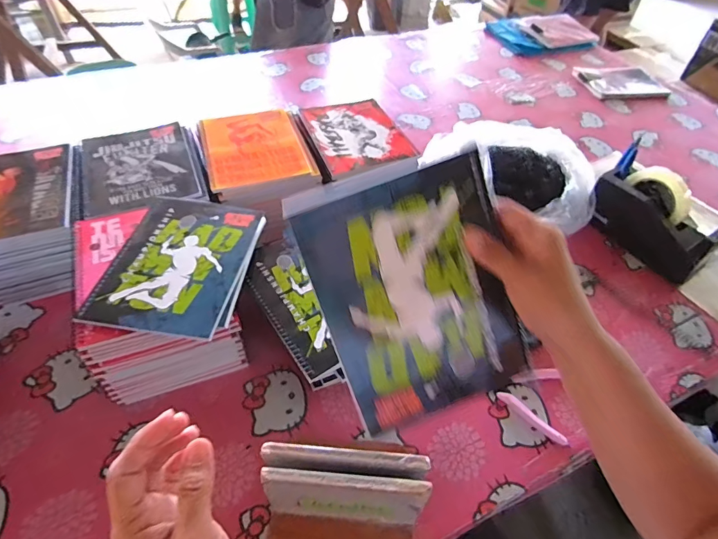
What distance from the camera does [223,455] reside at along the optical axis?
18.72 inches

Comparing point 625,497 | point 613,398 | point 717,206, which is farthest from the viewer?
point 717,206

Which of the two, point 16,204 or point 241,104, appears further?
point 241,104

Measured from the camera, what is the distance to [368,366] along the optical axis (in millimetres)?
324

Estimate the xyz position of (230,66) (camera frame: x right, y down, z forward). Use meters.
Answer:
(-0.345, -0.547, 1.132)

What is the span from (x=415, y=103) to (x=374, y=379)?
850 mm

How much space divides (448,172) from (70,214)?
1.682 feet

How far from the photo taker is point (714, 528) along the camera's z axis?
0.308m

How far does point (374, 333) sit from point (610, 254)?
0.559 m

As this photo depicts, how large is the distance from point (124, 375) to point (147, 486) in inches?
9.30

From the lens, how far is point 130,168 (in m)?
0.625

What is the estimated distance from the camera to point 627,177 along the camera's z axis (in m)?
0.694

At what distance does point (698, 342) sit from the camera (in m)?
0.587

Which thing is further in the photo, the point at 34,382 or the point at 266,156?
the point at 266,156

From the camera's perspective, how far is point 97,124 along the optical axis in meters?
0.952

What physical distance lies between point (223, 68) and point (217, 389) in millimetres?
926

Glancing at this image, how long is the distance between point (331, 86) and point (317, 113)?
37.9 centimetres

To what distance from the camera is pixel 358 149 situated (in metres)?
0.679

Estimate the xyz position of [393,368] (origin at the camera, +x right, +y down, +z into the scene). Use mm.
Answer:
(28, 79, 328)

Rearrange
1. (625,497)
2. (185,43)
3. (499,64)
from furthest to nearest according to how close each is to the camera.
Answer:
(185,43)
(499,64)
(625,497)

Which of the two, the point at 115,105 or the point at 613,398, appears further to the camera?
the point at 115,105

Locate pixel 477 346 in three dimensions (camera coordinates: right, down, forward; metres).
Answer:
(0.096, 0.062, 0.335)

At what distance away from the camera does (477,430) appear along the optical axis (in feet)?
1.659
